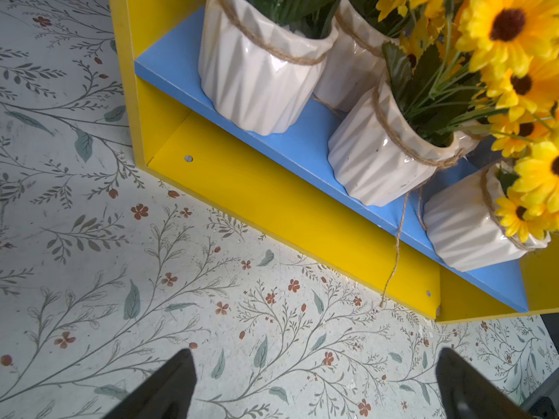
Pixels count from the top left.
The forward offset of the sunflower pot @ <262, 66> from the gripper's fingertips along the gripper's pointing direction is 0.124 meters.
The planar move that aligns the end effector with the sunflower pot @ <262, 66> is 0.034 meters to the left and 0.099 meters up.
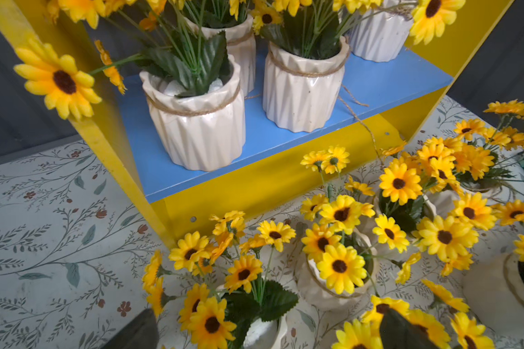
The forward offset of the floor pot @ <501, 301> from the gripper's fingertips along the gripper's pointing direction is 0.130 meters.
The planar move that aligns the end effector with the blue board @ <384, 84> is 0.180 meters to the right and 0.066 meters up.
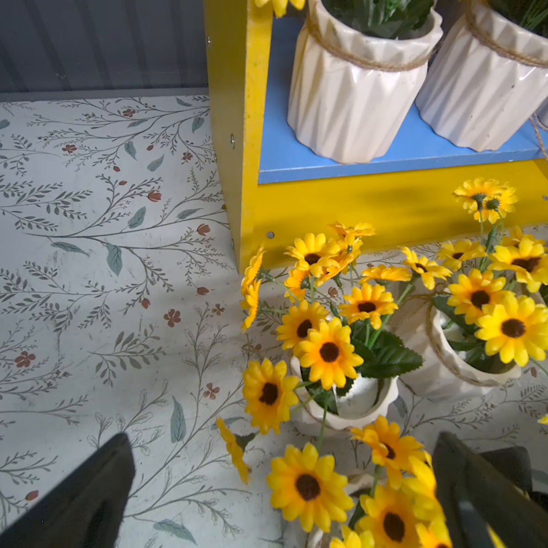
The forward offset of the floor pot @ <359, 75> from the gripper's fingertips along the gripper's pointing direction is 0.149 meters.
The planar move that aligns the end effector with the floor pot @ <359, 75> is 0.046 meters to the right and 0.104 meters up.
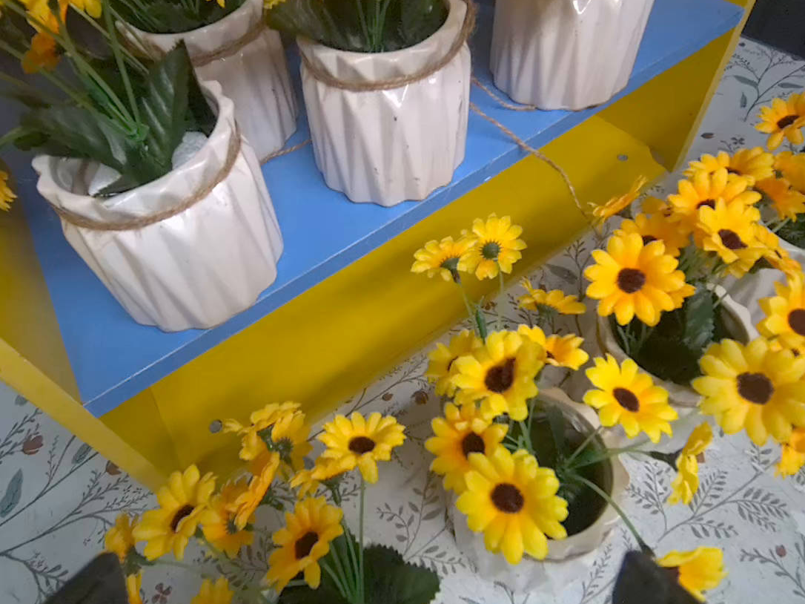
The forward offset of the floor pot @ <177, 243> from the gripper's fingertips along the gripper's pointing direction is 0.126 meters.
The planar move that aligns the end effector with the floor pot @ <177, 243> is 0.077 meters to the left and 0.014 meters up.
